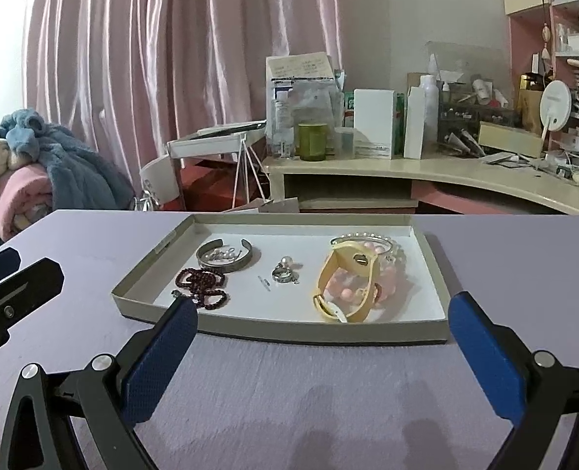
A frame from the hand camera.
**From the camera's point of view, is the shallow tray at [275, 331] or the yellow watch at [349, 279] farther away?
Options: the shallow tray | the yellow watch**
the yellow watch

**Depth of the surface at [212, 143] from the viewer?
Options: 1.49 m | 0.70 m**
0.70 m

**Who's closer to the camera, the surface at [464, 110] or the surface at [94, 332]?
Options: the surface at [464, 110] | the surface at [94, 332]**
the surface at [94, 332]

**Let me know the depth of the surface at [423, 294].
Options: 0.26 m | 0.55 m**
0.26 m

